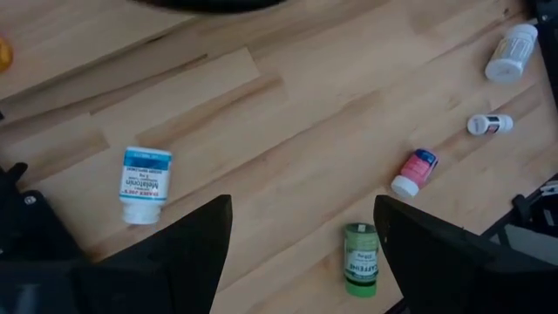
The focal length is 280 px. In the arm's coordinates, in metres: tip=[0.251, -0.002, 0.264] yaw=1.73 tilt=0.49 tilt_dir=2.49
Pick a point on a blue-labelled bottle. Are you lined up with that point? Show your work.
Blue-labelled bottle: at (146, 182)
Going straight down, the gripper lands at: (213, 171)
Error right in the picture ≈ -0.076 m
Error up in the picture ≈ -0.008 m
Picture right, in the arm's axes = (cos(yaw), sin(yaw)) = (cos(1.73), sin(1.73)) = (-0.159, 0.987)
Picture up, in the arm's axes = (-sin(yaw), cos(yaw)) = (-0.987, -0.159)
Move = error right × picture right + error up × picture up = -0.076 × (-0.159, 0.987) + (-0.008) × (-0.987, -0.159) = (0.020, -0.074) m
Goal = tip + move = (0.251, -0.002) + (0.020, -0.074) = (0.271, -0.076) m
Length of the move = √(0.020² + (-0.074)²) = 0.077 m
Lined up (within 0.02 m)? 0.077 ≥ 0.02, so no
